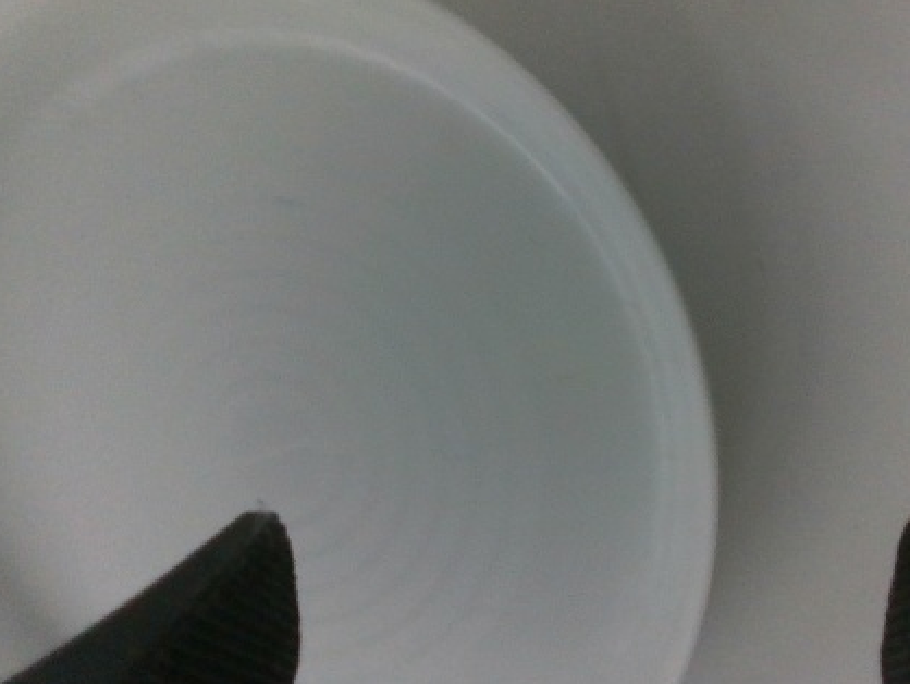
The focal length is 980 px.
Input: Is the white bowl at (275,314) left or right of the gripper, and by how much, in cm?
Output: left 5.8 cm
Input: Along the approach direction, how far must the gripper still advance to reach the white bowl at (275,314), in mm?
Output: 85 mm
